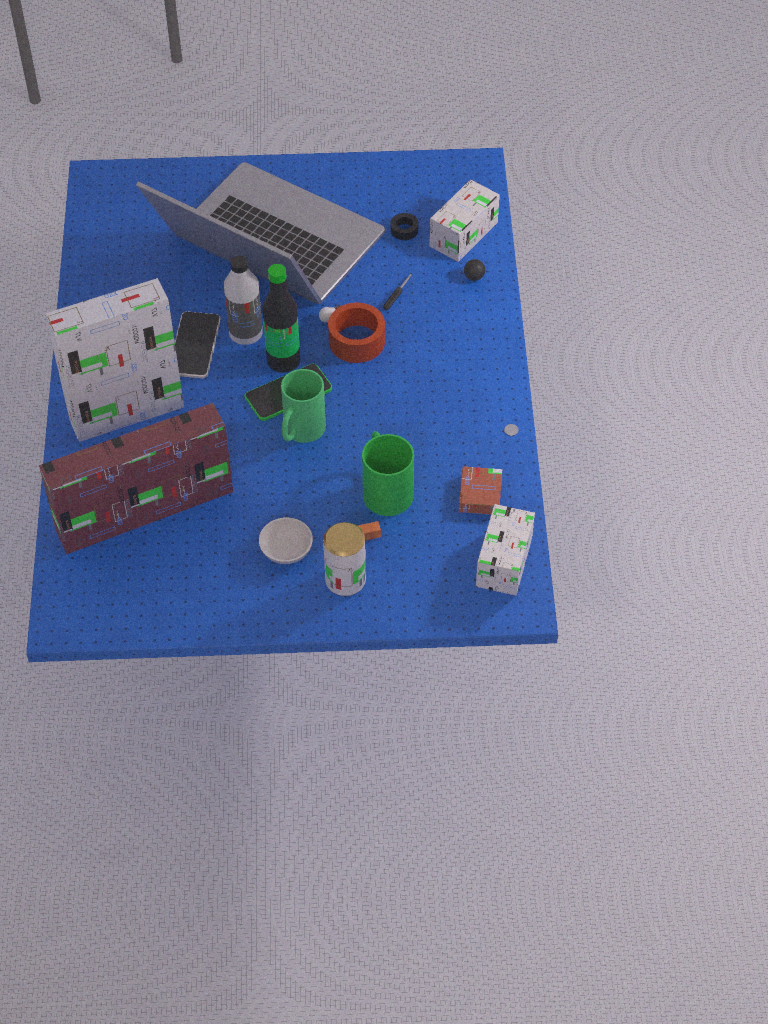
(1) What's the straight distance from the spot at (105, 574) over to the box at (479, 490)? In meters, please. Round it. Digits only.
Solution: 0.6
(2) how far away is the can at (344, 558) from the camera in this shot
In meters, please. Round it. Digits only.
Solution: 2.8
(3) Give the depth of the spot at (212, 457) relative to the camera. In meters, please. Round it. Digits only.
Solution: 3.0
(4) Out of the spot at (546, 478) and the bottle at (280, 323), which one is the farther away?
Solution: spot at (546, 478)
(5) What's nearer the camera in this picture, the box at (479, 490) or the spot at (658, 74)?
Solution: box at (479, 490)
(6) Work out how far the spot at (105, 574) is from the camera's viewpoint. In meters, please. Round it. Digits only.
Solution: 3.0
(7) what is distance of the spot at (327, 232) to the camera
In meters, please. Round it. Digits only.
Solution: 3.4
